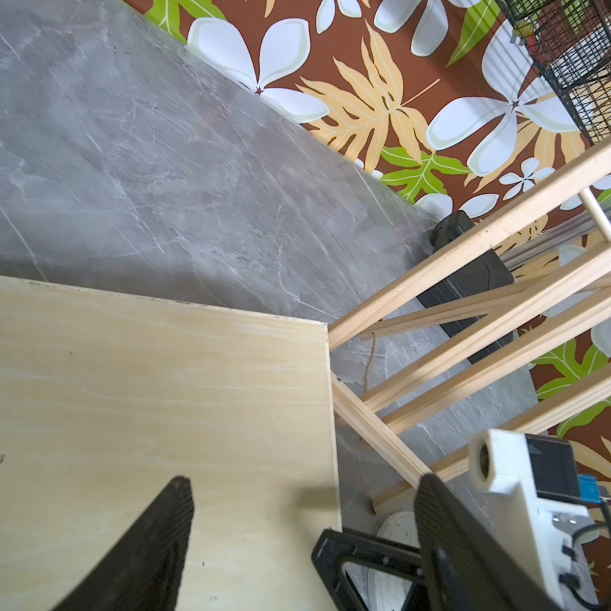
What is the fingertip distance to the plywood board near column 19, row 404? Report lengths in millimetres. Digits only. 152
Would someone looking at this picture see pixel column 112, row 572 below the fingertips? yes
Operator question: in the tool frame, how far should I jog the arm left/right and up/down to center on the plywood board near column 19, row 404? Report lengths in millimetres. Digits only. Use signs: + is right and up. (-136, -26)
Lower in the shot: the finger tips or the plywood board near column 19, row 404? the finger tips
